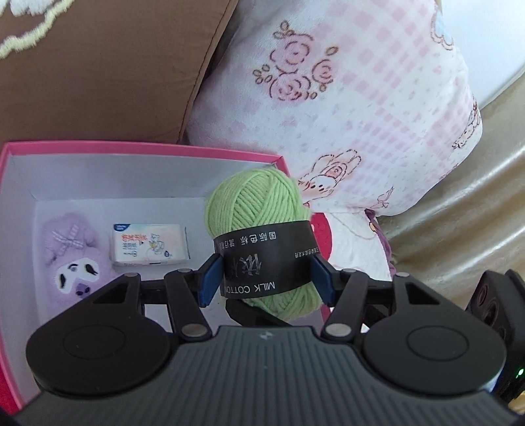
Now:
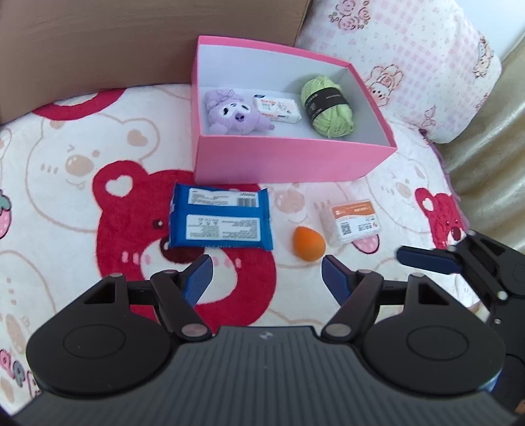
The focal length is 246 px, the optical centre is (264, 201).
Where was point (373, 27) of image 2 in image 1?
[333, 96]
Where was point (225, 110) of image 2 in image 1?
[62, 278]
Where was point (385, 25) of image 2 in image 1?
[355, 93]
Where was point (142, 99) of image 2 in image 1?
out of view
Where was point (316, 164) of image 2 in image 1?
hidden
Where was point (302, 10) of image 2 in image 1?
[197, 65]
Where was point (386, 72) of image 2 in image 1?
[337, 161]
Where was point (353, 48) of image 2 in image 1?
[290, 133]
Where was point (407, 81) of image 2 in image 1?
[365, 166]
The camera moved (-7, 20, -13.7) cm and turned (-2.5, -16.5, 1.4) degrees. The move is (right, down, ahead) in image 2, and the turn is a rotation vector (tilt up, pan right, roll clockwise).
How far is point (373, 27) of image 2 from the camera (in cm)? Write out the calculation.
Match in image 1: (333, 96)
Lens distortion: too large to triangulate
Depth ~ 33.2 cm
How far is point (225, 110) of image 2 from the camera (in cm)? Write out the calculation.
Match in image 1: (62, 278)
Lens distortion: too large to triangulate
Depth ~ 34.2 cm
